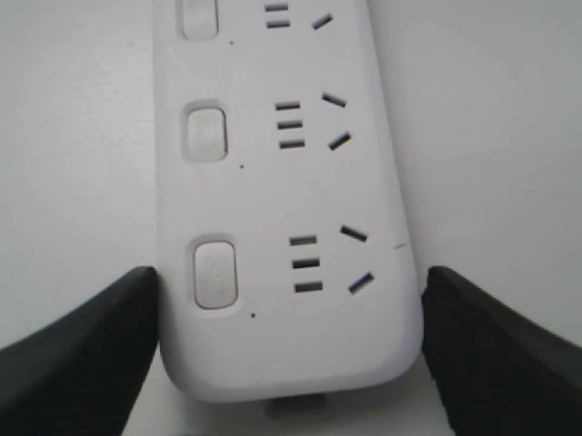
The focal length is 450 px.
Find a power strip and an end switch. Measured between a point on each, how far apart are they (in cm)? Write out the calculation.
Power strip: at (291, 345), depth ≈ 11.0 cm
End switch: at (215, 272), depth ≈ 11.4 cm
Difference in the image plane ≈ 2.6 cm
Depth difference = 11.4 - 11.0 = 0.4 cm
Total distance = sqrt(difference in the image plane^2 + depth difference^2) = sqrt(2.6^2 + 0.4^2) = 2.6 cm
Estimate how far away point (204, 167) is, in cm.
12.0
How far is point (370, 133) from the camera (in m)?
0.124
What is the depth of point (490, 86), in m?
0.167
